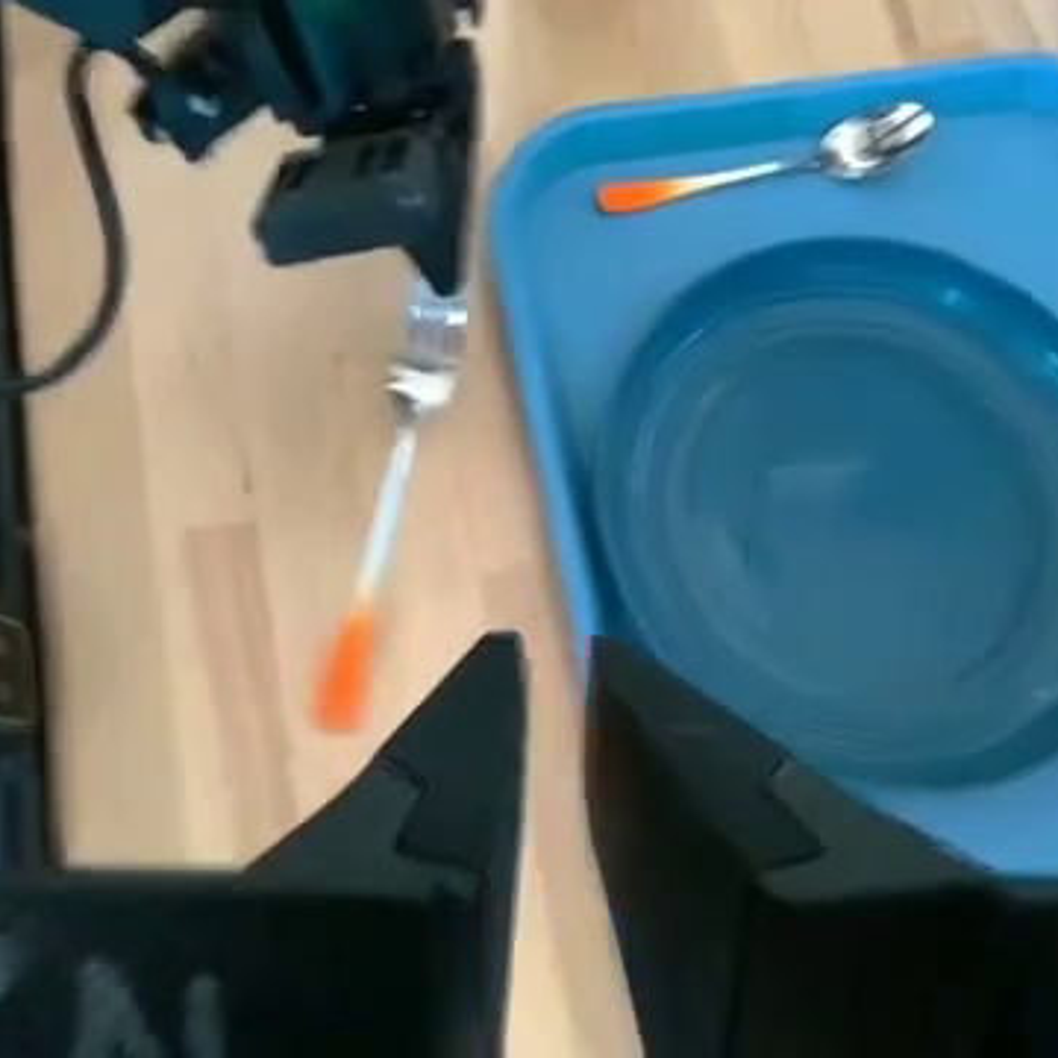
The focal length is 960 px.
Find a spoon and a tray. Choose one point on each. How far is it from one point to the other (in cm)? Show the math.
Spoon: pixel (868, 142), depth ≈ 47.2 cm
Tray: pixel (1044, 189), depth ≈ 48.7 cm
Offset in the image plane ≈ 9.9 cm
Depth offset = 48.7 - 47.2 = 1.5 cm
Straight-line distance = √(offset in the image plane² + depth offset²) = √(9.9² + 1.5²) = 10.0 cm
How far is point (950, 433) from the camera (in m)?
0.44
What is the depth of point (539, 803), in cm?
39.2
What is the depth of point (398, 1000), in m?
0.04
